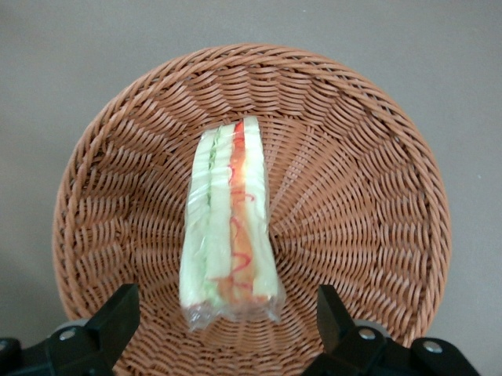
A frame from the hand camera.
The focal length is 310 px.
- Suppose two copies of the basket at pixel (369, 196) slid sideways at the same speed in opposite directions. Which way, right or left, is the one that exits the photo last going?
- left
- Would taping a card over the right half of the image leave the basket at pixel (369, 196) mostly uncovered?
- no
